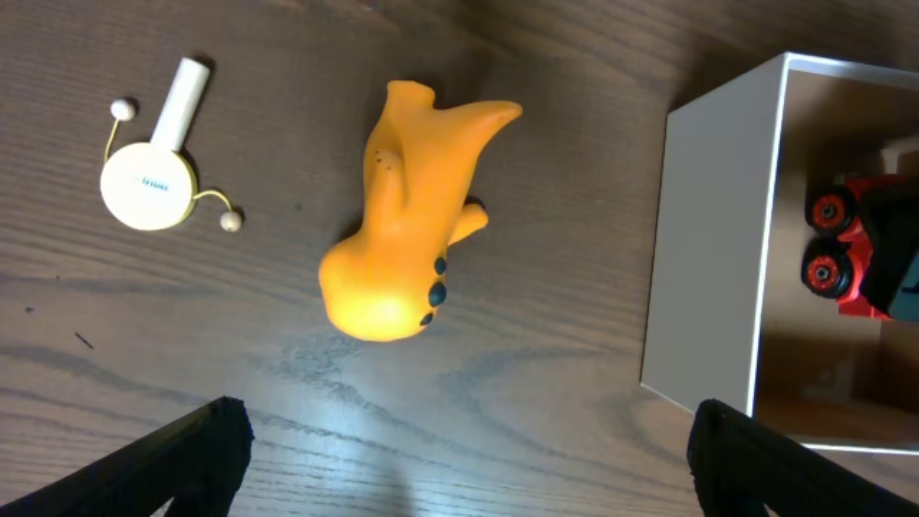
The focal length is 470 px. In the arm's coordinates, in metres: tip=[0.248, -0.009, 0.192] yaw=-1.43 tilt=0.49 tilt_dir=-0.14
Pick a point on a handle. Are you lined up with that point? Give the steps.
Handle: at (183, 98)
Where the gripper would land: (420, 327)
Offset right in the image: about -0.135 m
Offset up in the image: about 0.128 m
Image right, in the arm's axes = (cos(yaw), sin(yaw)) = (cos(-1.43), sin(-1.43)) = (0.140, -0.990)
Image up, in the arm's axes = (-sin(yaw), cos(yaw)) = (0.990, 0.140)
Move = offset right * image right + offset up * image up = -0.135 * (0.140, -0.990) + 0.128 * (0.990, 0.140) = (0.108, 0.152) m
Target = tip + move = (0.248, -0.009) + (0.108, 0.152) = (0.356, 0.143) m
Distance to move = sqrt(0.108^2 + 0.152^2) = 0.186 m
Lined up (within 0.02 m)? 0.186 >= 0.02, so no
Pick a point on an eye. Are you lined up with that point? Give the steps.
Eye: at (438, 289)
Where the gripper would land: (420, 327)
Offset right in the image: about 0.009 m
Offset up in the image: about 0.021 m
Image right, in the arm's axes = (cos(yaw), sin(yaw)) = (cos(-1.43), sin(-1.43)) = (0.140, -0.990)
Image up, in the arm's axes = (-sin(yaw), cos(yaw)) = (0.990, 0.140)
Move = offset right * image right + offset up * image up = 0.009 * (0.140, -0.990) + 0.021 * (0.990, 0.140) = (0.022, -0.006) m
Target = tip + move = (0.248, -0.009) + (0.022, -0.006) = (0.270, -0.015) m
Distance to move = sqrt(0.022^2 + (-0.006)^2) = 0.023 m
Lined up (within 0.02 m)? 0.023 >= 0.02, so no
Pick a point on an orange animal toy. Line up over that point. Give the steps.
Orange animal toy: at (384, 266)
Where the gripper would land: (420, 327)
Offset right in the image: about -0.019 m
Offset up in the image: about 0.032 m
Image right, in the arm's axes = (cos(yaw), sin(yaw)) = (cos(-1.43), sin(-1.43)) = (0.140, -0.990)
Image up, in the arm's axes = (-sin(yaw), cos(yaw)) = (0.990, 0.140)
Move = offset right * image right + offset up * image up = -0.019 * (0.140, -0.990) + 0.032 * (0.990, 0.140) = (0.029, 0.023) m
Target = tip + move = (0.248, -0.009) + (0.029, 0.023) = (0.277, 0.014) m
Distance to move = sqrt(0.029^2 + 0.023^2) = 0.037 m
Lined up already (within 0.02 m)? 0.037 >= 0.02, so no
